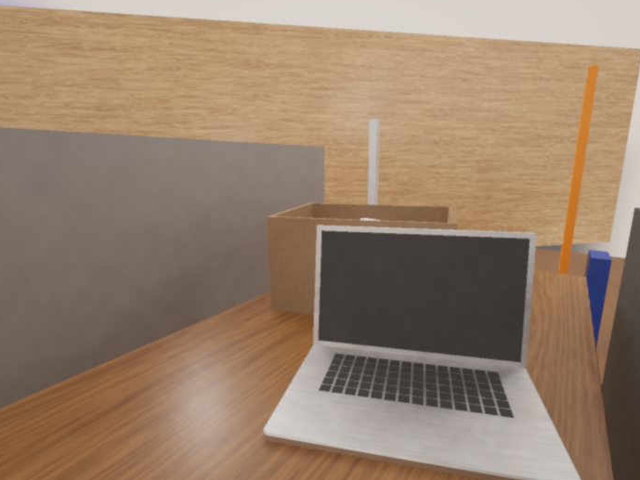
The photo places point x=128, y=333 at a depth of 907 millimeters.
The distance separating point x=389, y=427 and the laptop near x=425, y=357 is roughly 193 millimeters.
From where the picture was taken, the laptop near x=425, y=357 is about 625 millimeters away.
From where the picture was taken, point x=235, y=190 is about 1150 millimeters away.
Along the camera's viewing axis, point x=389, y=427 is 460 millimeters out.
